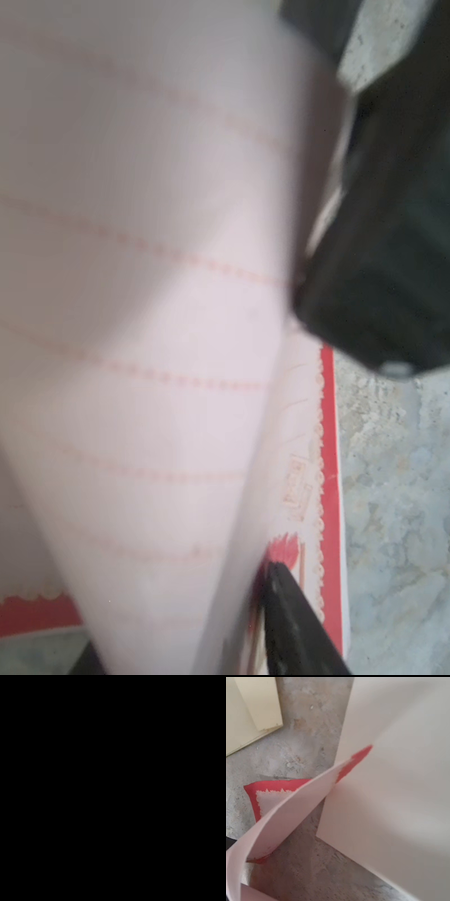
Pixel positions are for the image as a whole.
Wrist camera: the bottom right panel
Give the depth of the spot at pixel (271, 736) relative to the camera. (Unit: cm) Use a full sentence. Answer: The distance between the lens and the spot at pixel (271, 736) is 15.0 cm.
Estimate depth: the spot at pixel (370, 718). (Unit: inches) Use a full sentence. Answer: From the lens, the spot at pixel (370, 718) is about 4.5 in away.
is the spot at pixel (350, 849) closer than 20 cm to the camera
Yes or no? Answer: Yes
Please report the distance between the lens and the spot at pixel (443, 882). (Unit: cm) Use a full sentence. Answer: Looking through the camera, the spot at pixel (443, 882) is about 10.8 cm away.
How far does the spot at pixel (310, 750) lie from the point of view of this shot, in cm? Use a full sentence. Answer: The estimated depth of the spot at pixel (310, 750) from the camera is 13.5 cm.
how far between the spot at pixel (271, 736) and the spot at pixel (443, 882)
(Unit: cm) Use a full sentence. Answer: Going straight from the spot at pixel (271, 736) to the spot at pixel (443, 882) covers 11.9 cm.
